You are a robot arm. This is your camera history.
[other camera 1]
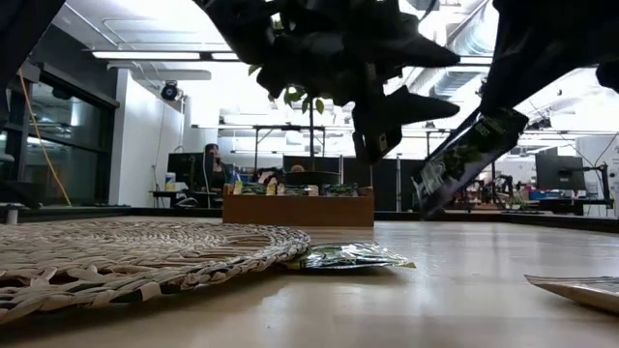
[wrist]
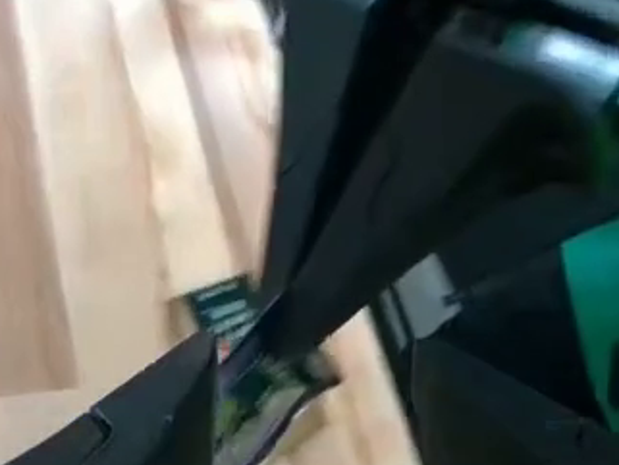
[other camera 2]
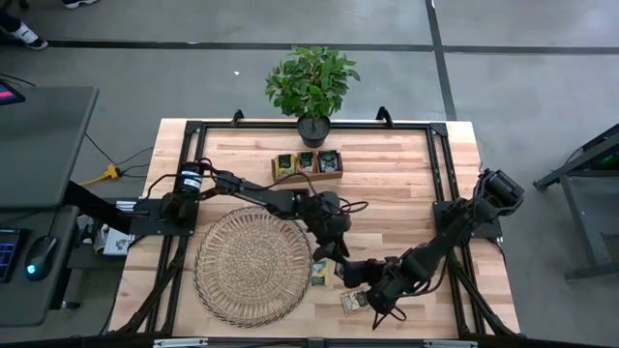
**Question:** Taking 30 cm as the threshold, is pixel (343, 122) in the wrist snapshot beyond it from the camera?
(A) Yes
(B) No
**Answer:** (B)

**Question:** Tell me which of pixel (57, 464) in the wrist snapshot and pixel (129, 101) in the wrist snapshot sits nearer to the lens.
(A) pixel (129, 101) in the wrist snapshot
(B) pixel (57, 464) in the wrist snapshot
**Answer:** (B)

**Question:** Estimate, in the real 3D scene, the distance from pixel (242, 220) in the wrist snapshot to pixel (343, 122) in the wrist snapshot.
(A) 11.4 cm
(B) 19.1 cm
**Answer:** (B)

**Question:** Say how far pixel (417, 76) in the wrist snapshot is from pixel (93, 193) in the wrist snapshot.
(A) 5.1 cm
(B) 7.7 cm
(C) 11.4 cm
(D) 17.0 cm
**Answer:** (D)

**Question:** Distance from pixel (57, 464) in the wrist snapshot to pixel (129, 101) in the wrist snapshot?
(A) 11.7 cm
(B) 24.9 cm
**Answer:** (B)

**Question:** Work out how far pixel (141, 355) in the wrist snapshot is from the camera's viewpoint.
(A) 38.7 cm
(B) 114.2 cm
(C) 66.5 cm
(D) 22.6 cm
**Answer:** (D)

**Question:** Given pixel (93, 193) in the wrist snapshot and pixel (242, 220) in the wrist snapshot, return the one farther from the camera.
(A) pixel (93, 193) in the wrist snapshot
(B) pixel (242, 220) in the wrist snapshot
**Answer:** (B)

